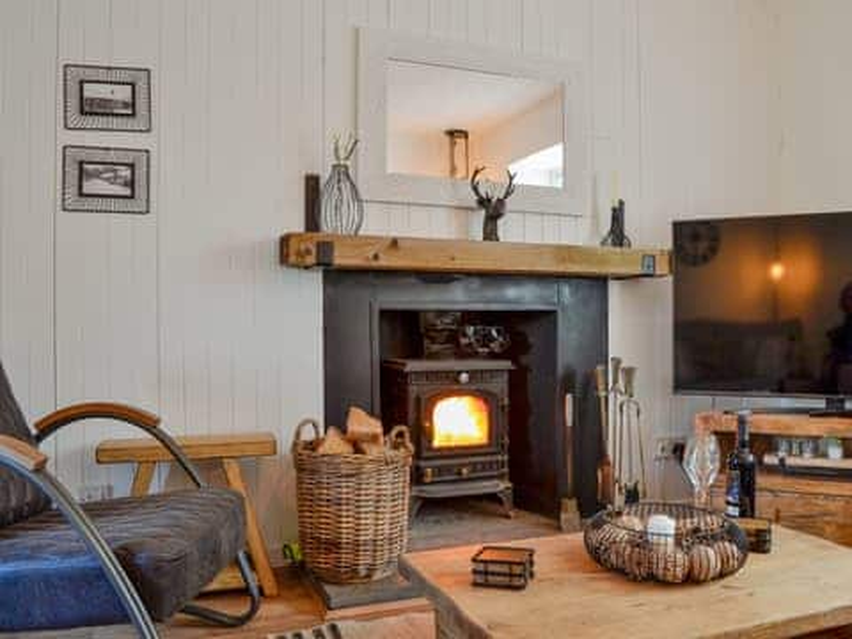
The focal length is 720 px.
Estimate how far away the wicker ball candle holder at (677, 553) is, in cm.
153.2
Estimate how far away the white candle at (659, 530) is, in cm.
154.2
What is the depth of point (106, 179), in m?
2.713
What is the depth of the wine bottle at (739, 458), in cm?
199.0
